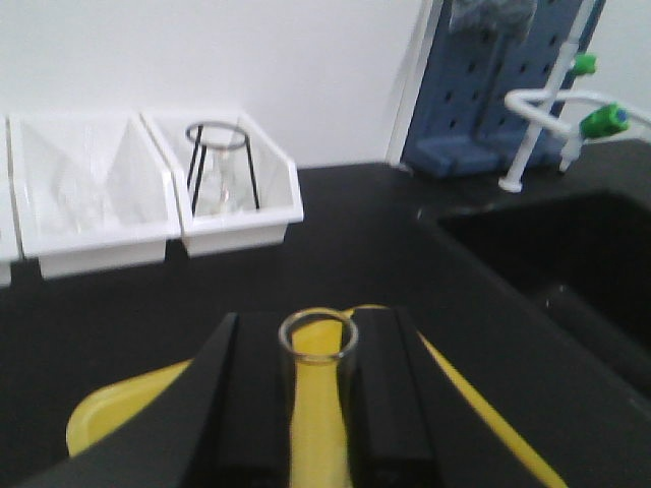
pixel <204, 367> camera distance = 88 millimetres
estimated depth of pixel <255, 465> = 71 millimetres
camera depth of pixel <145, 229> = 556 millimetres
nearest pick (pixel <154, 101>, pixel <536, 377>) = Pixel <536, 377>
